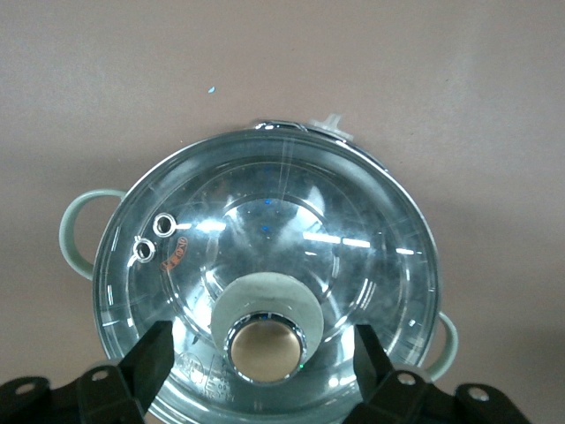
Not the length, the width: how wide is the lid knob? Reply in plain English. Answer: Just about 36 mm.
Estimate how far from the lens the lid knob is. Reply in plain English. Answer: It's 179 mm away.
